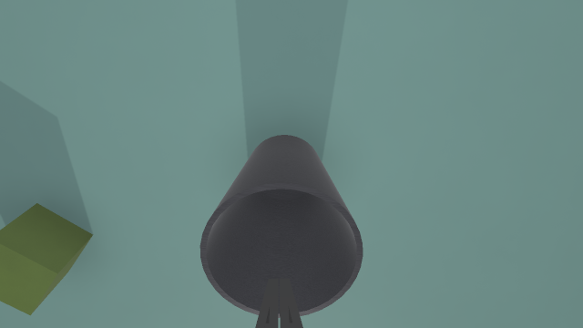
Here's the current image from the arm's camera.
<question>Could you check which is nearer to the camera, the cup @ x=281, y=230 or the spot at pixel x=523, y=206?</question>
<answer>The cup @ x=281, y=230.</answer>
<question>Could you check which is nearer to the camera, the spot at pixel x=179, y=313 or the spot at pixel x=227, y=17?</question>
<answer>The spot at pixel x=227, y=17.</answer>
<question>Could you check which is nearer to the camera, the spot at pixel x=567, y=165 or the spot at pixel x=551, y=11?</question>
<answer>The spot at pixel x=551, y=11.</answer>
